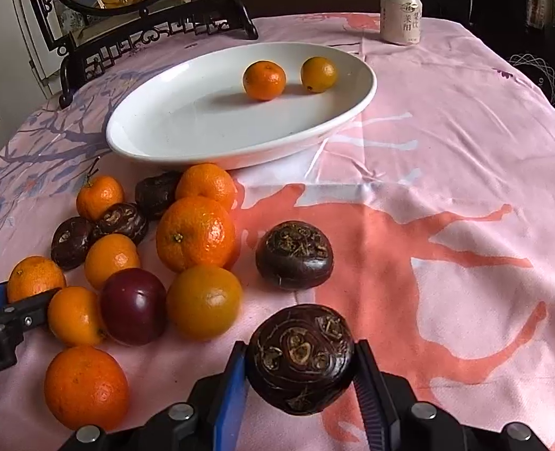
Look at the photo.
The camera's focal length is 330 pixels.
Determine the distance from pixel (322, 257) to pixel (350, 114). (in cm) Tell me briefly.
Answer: Roughly 11.7cm in a straight line.
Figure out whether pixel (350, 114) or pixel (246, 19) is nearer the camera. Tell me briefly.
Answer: Pixel (350, 114) is closer.
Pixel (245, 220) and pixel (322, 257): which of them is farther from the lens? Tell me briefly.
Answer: Pixel (245, 220) sits farther back.
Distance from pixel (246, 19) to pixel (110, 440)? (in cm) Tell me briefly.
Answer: Close to 63.7cm.
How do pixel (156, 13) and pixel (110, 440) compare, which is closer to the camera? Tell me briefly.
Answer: Pixel (110, 440) is closest.
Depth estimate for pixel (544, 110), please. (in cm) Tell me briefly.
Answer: 26.2cm from the camera.
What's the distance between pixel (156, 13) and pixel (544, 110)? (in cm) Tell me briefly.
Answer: Close to 63.9cm.
